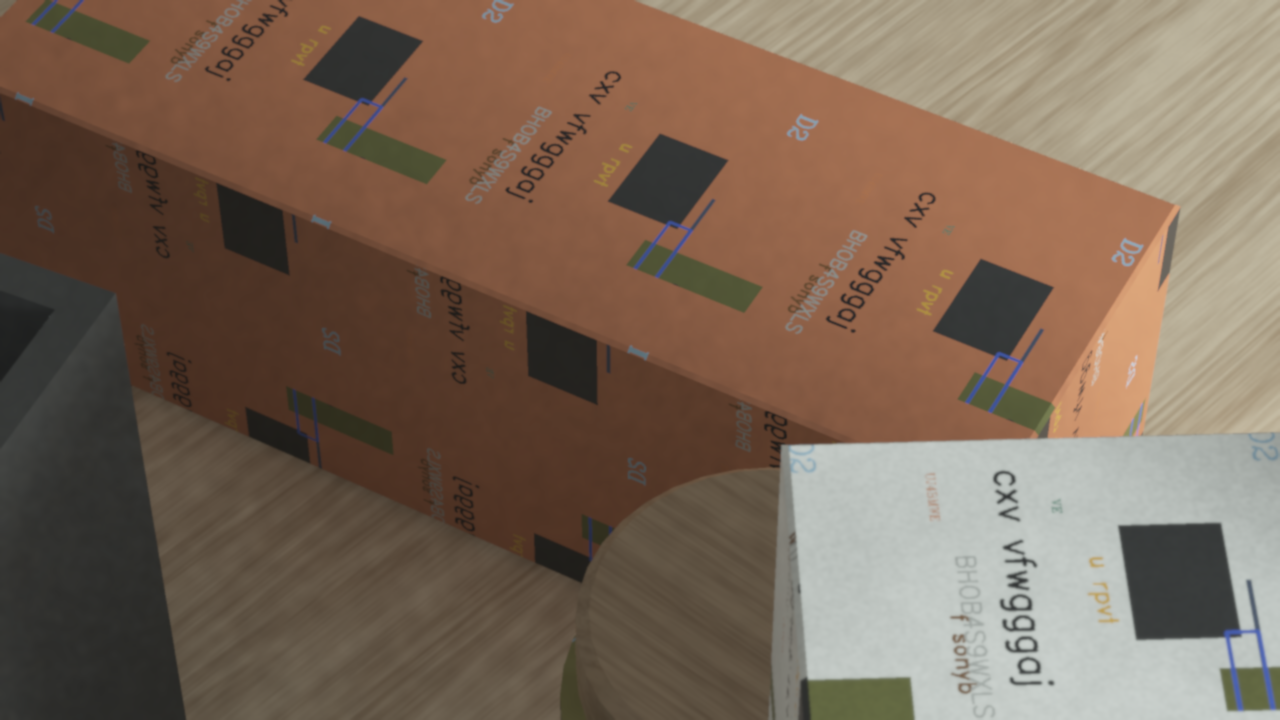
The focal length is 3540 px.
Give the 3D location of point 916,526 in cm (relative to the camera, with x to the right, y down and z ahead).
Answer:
(3.2, 1.9, 40.4)

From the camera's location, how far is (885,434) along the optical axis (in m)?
0.592

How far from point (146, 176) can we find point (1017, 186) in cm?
15.7

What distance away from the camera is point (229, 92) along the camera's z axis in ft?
2.118

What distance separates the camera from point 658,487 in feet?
2.059

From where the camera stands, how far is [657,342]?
0.605 meters

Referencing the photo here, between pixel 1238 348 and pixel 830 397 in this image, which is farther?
pixel 1238 348

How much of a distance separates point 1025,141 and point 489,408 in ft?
0.518

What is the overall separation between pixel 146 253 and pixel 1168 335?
0.665 feet

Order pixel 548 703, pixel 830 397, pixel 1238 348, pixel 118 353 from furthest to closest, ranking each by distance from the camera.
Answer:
pixel 1238 348, pixel 548 703, pixel 830 397, pixel 118 353

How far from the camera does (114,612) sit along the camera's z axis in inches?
20.30

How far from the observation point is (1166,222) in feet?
2.049

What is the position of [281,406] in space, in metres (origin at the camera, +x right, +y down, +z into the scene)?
(-0.068, 0.009, 0.672)

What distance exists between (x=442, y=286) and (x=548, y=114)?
0.141 ft

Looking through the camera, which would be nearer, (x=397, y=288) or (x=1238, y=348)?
(x=397, y=288)

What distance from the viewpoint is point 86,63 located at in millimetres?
651

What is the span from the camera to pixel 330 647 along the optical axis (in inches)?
25.70

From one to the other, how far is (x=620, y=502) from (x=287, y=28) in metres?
0.109

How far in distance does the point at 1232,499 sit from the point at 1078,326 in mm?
203

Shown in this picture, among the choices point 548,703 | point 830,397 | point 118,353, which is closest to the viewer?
point 118,353

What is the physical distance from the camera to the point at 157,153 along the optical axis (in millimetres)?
636

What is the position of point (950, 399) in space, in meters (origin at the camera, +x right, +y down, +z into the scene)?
(0.052, 0.007, 0.597)
